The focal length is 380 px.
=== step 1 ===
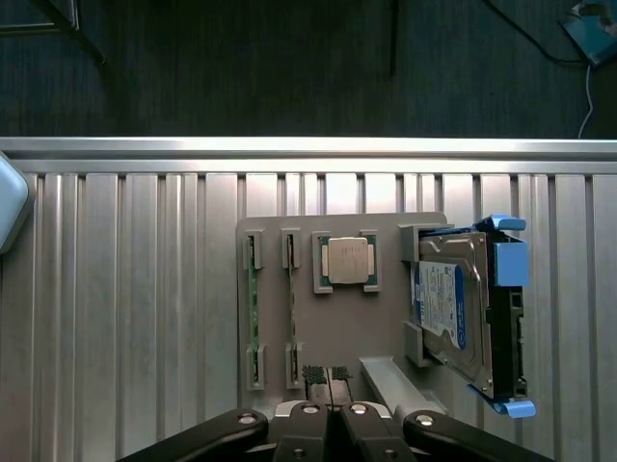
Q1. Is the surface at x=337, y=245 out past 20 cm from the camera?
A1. yep

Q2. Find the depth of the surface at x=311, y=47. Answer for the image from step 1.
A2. Roughly 126.4 cm from the viewpoint.

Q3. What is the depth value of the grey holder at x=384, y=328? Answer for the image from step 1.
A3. About 37.2 cm.

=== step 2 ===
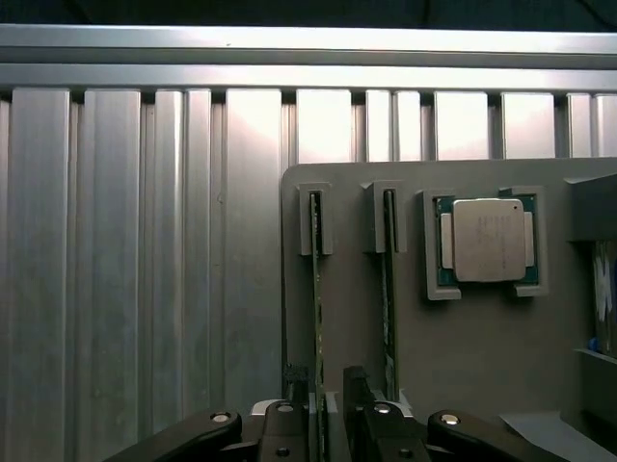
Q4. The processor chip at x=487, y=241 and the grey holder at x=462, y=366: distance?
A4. Looks like 6.9 cm.

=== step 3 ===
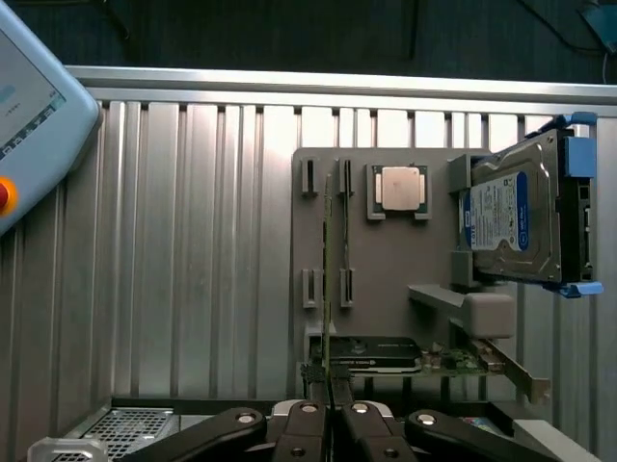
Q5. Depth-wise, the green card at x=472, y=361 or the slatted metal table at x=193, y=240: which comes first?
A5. It looks like the green card is nearer.

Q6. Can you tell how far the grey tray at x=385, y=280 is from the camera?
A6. It's 38.4 cm away.

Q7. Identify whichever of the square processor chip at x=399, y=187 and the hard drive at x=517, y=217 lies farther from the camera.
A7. Probably the square processor chip.

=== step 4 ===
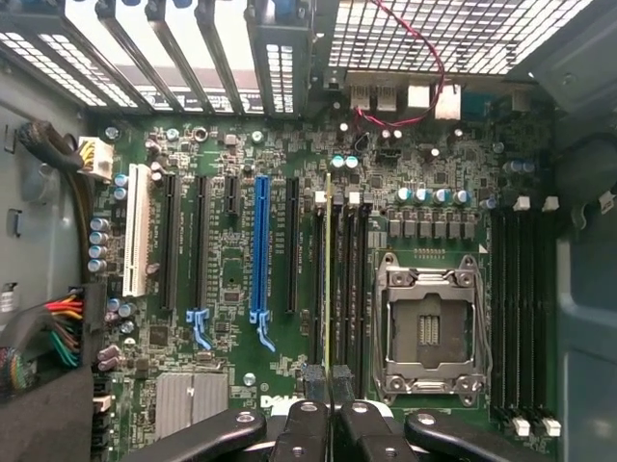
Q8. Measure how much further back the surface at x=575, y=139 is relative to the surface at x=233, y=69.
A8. That's about 5.1 cm.

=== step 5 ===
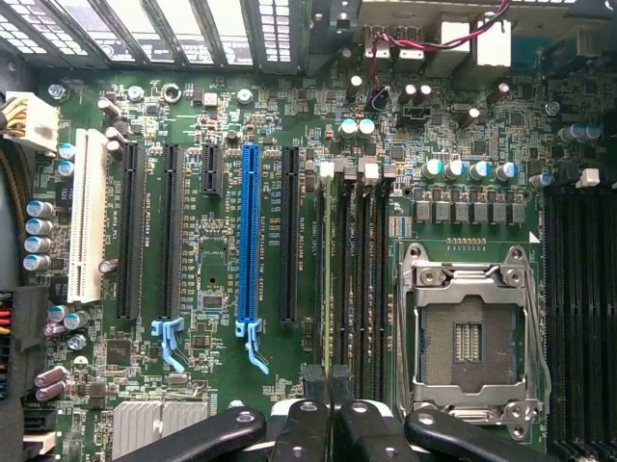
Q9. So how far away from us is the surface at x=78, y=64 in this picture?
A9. Roughly 20.2 cm.

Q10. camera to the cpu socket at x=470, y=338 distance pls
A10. About 20.3 cm.

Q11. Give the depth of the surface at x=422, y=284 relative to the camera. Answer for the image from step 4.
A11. Looks like 25.8 cm.

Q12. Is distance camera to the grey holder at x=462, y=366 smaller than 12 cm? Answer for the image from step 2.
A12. nope

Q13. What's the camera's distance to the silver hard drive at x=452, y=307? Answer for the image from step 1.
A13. The camera is 27.3 cm from the silver hard drive at x=452, y=307.

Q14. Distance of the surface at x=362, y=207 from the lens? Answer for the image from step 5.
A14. It's roughly 20.4 cm from the lens.

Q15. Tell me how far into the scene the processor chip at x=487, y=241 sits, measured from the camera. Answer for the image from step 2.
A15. The camera is 19.4 cm from the processor chip at x=487, y=241.

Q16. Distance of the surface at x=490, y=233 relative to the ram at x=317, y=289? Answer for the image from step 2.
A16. Straight line: 9.3 cm.

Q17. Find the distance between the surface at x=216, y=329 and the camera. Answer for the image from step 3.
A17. 38.4 cm or so.

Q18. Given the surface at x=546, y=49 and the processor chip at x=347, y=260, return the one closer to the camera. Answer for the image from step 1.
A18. The processor chip at x=347, y=260 is nearer the lens.

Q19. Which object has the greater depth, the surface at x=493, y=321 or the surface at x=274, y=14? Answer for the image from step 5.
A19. The surface at x=493, y=321, I'd say.

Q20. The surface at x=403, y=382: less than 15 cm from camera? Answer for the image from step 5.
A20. nope

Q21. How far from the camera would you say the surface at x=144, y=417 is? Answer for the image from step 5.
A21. Approximately 18.9 cm.

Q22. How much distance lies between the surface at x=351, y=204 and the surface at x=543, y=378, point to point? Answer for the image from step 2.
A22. Straight line: 14.3 cm.

